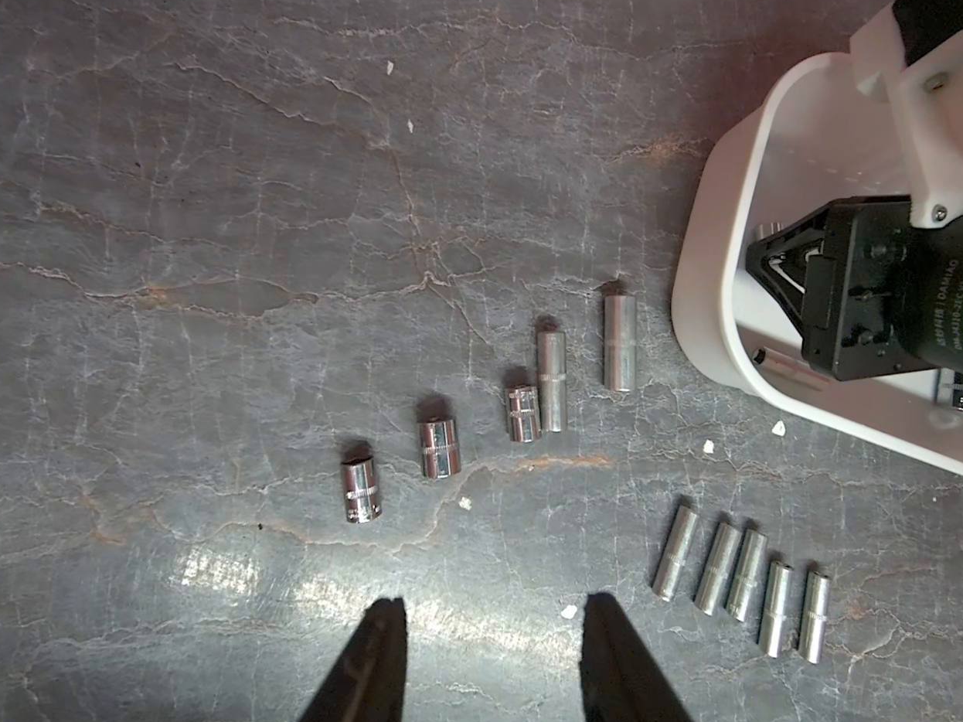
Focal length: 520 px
> If the robot picked up the short socket at pixel 438,430, which horizontal direction would it need to carry it to reach the long socket at pixel 665,585?
[A] right
[B] left
[A]
> vertically in the picture, does the long socket at pixel 665,585 go down or up to reach the short socket at pixel 438,430?
[A] up
[B] down
[A]
